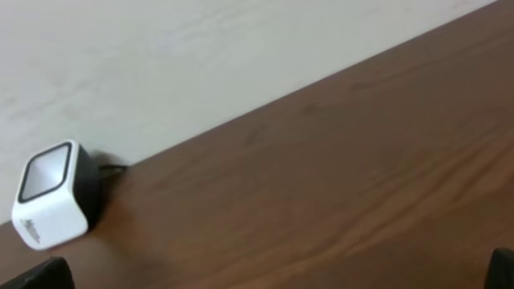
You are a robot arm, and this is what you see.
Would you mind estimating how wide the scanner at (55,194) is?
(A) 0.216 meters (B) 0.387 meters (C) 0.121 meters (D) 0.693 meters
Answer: C
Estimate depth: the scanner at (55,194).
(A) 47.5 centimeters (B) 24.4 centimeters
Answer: A
